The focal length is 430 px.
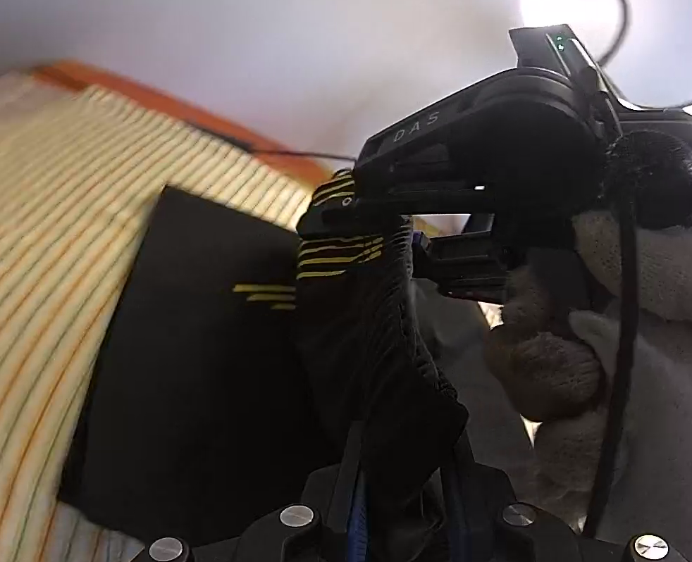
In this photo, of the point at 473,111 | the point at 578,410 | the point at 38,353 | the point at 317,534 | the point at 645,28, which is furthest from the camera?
the point at 645,28

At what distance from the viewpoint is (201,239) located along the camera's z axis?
9.62 inches

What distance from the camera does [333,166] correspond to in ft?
1.484

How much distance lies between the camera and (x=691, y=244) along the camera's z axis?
0.087 metres

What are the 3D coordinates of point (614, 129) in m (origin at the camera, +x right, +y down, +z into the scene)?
(0.071, -0.044, 0.096)

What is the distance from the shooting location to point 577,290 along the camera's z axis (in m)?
0.112

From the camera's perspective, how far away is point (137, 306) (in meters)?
0.187

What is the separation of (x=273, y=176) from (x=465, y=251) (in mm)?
200

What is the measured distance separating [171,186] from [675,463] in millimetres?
290

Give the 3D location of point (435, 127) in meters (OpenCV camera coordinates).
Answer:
(0.027, -0.049, 0.130)

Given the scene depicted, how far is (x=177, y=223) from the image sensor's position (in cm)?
24.2

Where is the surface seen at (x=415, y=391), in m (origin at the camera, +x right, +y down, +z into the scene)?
(0.017, 0.027, 0.103)

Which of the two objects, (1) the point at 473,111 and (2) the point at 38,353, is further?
(2) the point at 38,353

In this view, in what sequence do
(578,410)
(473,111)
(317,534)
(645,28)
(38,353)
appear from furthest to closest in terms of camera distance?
(645,28)
(38,353)
(473,111)
(578,410)
(317,534)

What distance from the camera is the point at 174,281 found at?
0.210 metres

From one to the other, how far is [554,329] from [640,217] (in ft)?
0.134

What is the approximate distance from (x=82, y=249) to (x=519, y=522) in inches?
8.70

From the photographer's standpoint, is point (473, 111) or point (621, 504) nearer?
point (621, 504)

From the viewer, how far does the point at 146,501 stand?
12.8 cm

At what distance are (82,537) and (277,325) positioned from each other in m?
0.147

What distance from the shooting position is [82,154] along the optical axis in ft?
0.799

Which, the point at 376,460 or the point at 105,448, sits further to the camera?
the point at 105,448

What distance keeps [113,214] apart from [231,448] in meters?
0.151
